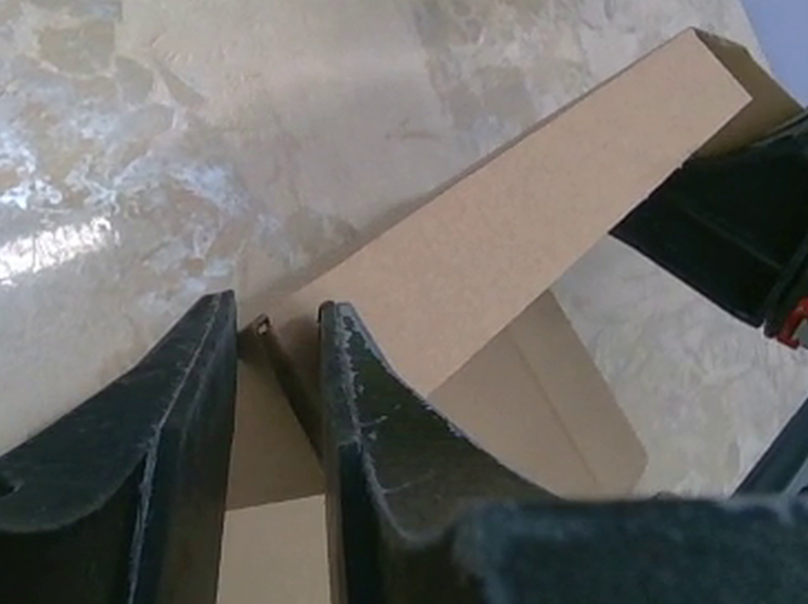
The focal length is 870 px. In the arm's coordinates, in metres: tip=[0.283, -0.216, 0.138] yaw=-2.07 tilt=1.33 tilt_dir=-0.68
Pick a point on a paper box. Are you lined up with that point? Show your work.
Paper box: at (450, 288)
Going straight down, the gripper lands at: (267, 321)
Error right in the picture ≈ 0.038 m
Error up in the picture ≈ 0.012 m
Picture right, in the arm's axes = (cos(yaw), sin(yaw)) = (cos(-2.07), sin(-2.07)) = (-0.479, -0.878)
Picture up, in the arm's axes = (-sin(yaw), cos(yaw)) = (0.878, -0.479)
Move = error right × picture right + error up × picture up = 0.038 × (-0.479, -0.878) + 0.012 × (0.878, -0.479) = (-0.008, -0.039) m
New position = tip + move = (0.283, -0.216) + (-0.008, -0.039) = (0.275, -0.255) m
Length of the move = √((-0.008)² + (-0.039)²) = 0.040 m
Lined up (within 0.02 m)? 0.040 ≥ 0.02, so no
